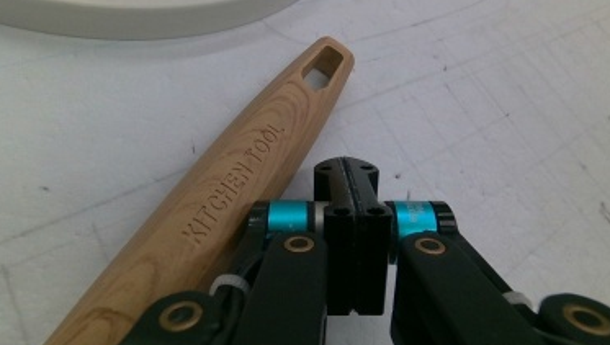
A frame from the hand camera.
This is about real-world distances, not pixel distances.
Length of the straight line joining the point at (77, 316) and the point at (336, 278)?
5 centimetres.
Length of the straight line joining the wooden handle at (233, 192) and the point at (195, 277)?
2 centimetres.
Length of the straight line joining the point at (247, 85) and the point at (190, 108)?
2 centimetres.
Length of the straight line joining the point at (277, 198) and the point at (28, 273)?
6 centimetres.
